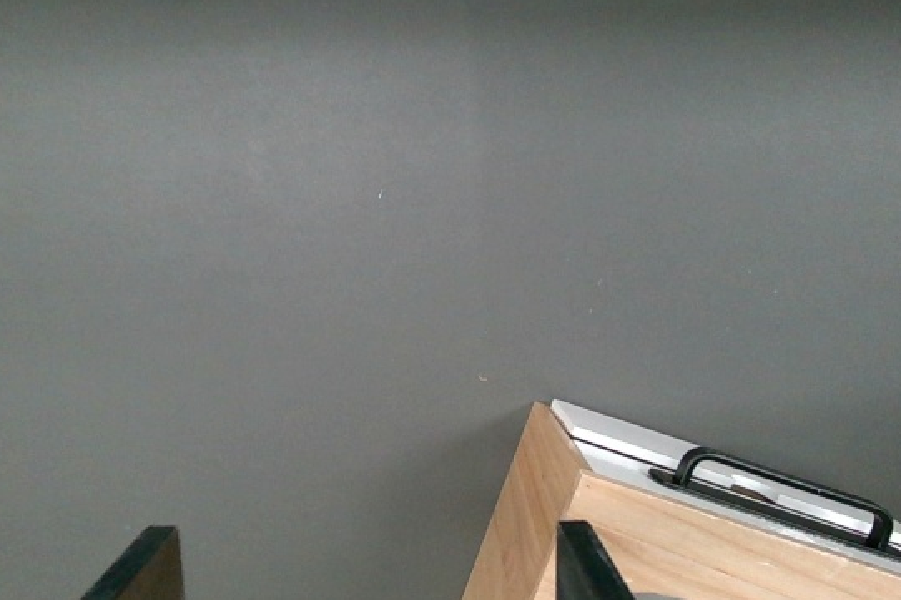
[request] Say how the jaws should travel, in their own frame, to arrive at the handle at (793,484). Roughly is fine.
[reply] Right: 30 centimeters, down: 9 centimeters, forward: 31 centimeters.
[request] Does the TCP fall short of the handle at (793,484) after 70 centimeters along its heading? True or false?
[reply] False.
